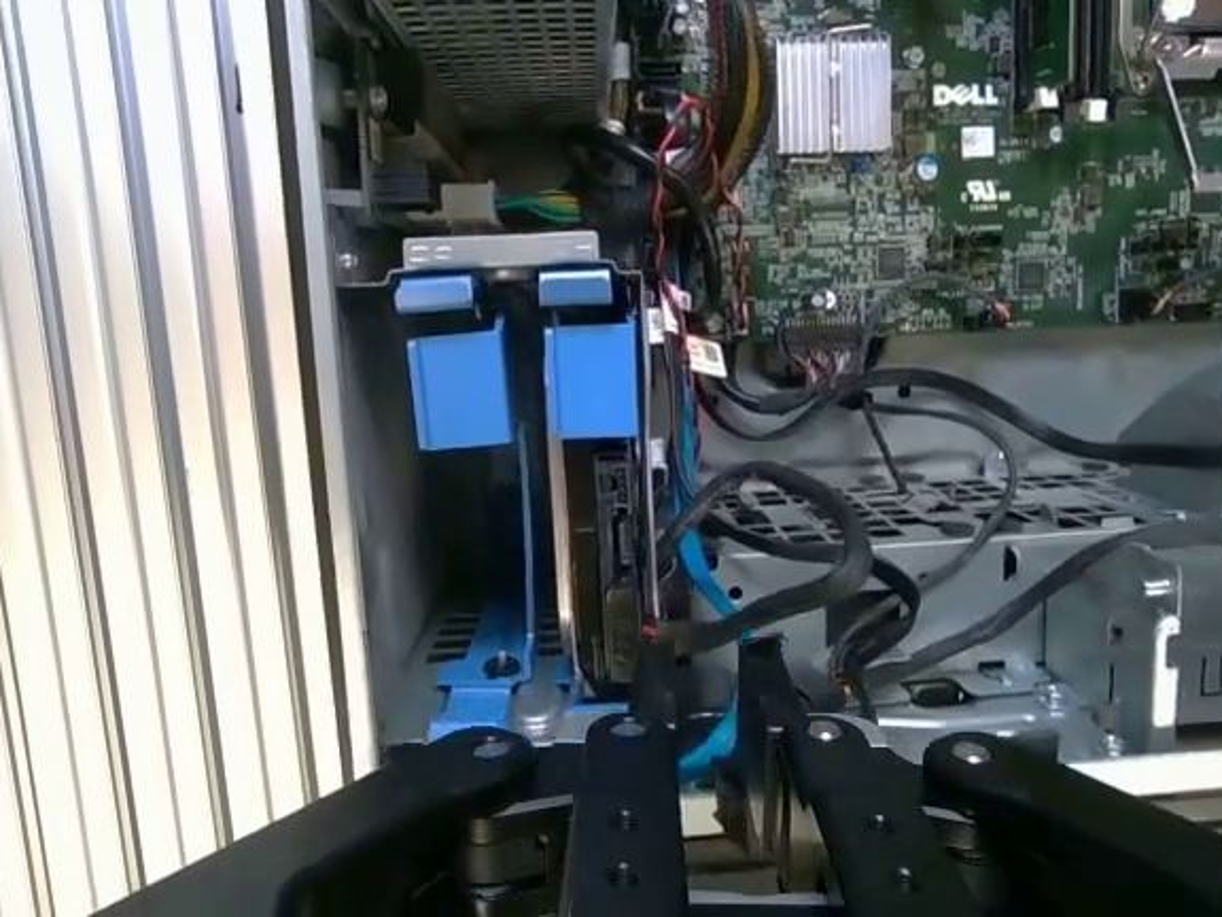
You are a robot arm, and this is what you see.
The real-world width of the blue frame handle located at <592, 374> is close to 20 mm.
Looking through the camera, the disk located at <609, 538> is about 205 mm away.
